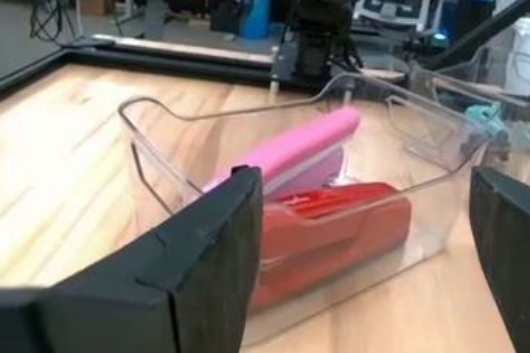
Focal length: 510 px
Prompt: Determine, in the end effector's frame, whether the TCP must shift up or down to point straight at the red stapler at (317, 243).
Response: down

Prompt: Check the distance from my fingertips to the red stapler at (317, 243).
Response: 0.239 m

